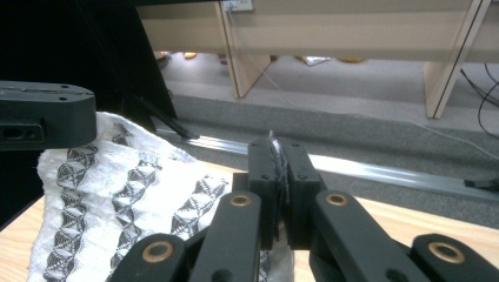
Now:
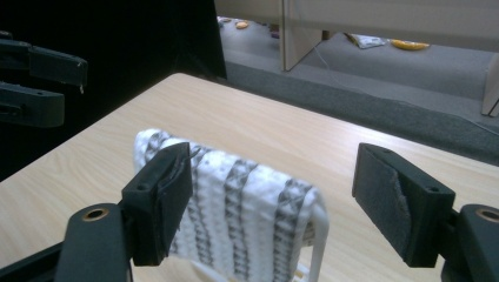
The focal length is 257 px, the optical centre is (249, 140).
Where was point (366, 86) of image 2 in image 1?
[320, 103]
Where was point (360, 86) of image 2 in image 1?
[315, 104]
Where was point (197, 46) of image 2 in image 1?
[142, 87]
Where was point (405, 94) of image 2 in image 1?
[357, 106]
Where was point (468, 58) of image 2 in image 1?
[405, 64]
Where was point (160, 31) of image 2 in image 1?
[98, 78]
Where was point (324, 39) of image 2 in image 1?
[273, 60]
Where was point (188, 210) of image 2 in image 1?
out of view
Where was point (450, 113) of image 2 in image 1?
[400, 120]
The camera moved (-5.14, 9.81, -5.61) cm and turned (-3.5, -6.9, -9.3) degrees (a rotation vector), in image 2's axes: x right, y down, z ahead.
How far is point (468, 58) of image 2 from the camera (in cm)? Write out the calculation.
Match in image 1: (405, 64)
Lens distortion: small
Without the rotation = (405, 64) rotated by (3.5, 6.9, 9.3) degrees = (468, 71)
Shift in y = 71 - 58 = 13 px
Pixels from centre = 71 - 140 = -69 px
Depth = (focal length × move down - pixels from centre × move ahead) / shift = (257 × 9.81 - (-69) × (-5.61)) / 13 = (2521.17 - 387.09) / 13 = 2134.08 / 13 = 164.2 cm
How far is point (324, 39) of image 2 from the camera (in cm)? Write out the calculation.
Match in image 1: (273, 60)
Lens distortion: small
Without the rotation = (273, 60) rotated by (3.5, 6.9, 9.3) degrees = (320, 48)
Shift in y = 48 - 39 = 9 px, too small to triangulate
Depth by eye ≈ 206.3 cm
